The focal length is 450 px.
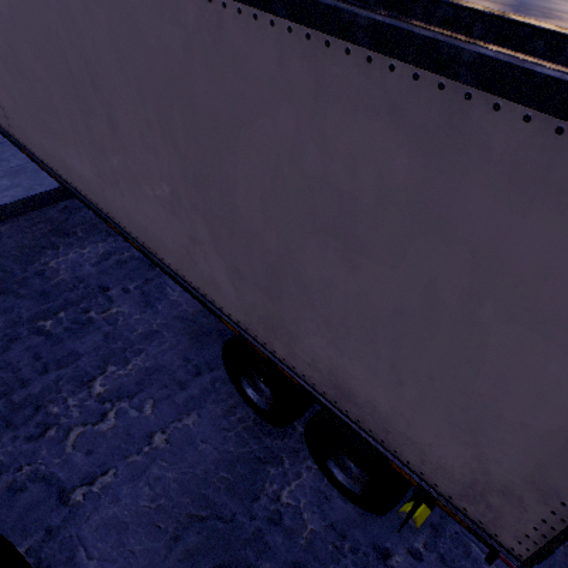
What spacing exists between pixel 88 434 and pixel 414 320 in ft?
13.0

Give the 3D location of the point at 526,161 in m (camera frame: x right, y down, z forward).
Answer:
(0.89, -0.44, 1.63)

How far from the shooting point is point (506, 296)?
1.91 metres

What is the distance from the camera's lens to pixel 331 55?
83.2 inches

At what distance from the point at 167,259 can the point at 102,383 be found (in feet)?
5.93

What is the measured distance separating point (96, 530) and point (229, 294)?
2473 mm

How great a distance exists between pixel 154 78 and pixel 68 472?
3.69 metres

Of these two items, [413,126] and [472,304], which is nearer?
[413,126]

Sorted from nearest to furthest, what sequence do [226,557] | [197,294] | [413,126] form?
[413,126], [226,557], [197,294]

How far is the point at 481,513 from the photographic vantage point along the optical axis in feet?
8.85

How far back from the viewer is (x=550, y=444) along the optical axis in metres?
2.05

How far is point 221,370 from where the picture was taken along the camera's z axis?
549 centimetres

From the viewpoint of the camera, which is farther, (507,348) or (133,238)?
(133,238)

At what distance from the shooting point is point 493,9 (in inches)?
61.4

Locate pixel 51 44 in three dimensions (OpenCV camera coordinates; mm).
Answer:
(-1960, -2019, 4380)

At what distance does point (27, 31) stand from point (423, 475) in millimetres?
5151

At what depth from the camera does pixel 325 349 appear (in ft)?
10.6

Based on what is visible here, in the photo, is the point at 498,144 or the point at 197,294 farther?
the point at 197,294

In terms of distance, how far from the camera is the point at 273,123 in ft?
8.56

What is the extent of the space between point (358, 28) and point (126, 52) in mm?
2136

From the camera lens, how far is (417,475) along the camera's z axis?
3046 millimetres

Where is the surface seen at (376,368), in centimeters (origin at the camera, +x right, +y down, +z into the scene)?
(61, 56, 287)

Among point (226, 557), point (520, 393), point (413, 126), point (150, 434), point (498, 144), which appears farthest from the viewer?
point (150, 434)
